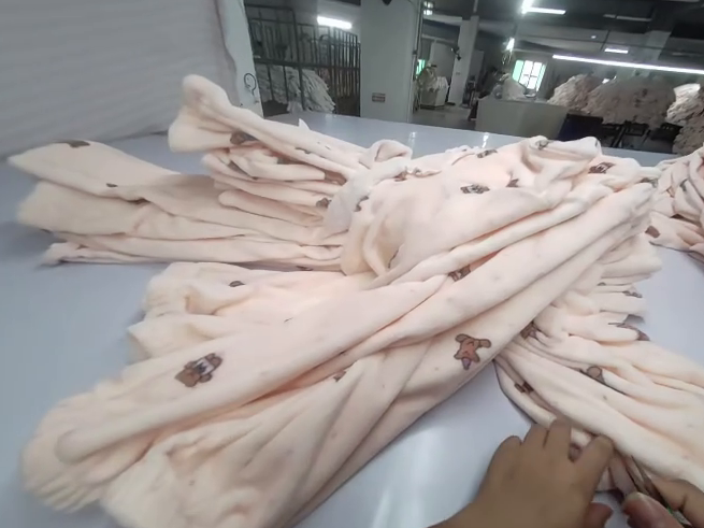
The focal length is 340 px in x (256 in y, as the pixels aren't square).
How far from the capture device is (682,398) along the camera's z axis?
0.243m

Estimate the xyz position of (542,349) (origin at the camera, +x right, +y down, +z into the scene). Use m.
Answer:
(0.206, 0.125, 0.336)

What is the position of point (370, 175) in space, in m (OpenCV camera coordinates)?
(0.027, -0.162, 0.461)

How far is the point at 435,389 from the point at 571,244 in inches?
9.08

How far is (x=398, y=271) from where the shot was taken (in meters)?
0.375

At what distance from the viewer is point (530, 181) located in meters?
0.326

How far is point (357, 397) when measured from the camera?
28.4cm

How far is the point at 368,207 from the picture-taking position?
17.58 inches

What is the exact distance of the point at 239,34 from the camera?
1.590 m

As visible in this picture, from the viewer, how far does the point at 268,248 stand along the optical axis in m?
0.549

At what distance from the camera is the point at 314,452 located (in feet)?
0.863

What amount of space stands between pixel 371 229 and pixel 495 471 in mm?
337

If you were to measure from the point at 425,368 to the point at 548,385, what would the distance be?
13.3 cm

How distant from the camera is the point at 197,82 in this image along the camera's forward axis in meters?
0.465

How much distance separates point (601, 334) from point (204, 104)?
1.986ft

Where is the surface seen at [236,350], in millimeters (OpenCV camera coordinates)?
(-93, 97, 323)
